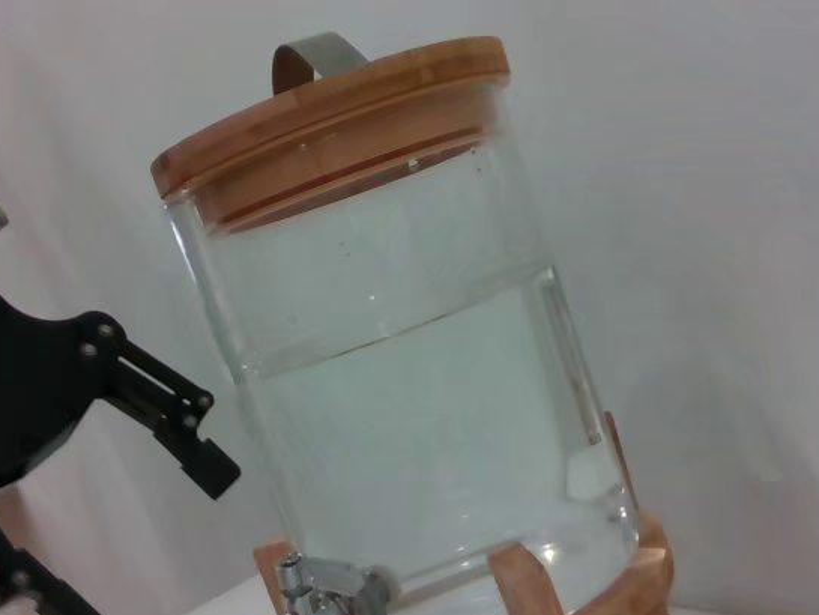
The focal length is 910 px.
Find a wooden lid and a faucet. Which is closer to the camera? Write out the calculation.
Wooden lid: pixel (281, 121), depth: about 33.3 cm
Faucet: pixel (335, 600), depth: about 36.8 cm
Compare the depths: 33.3 < 36.8
Answer: wooden lid
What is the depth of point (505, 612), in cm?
36.5
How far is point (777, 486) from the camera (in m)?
0.487
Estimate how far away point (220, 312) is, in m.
0.378
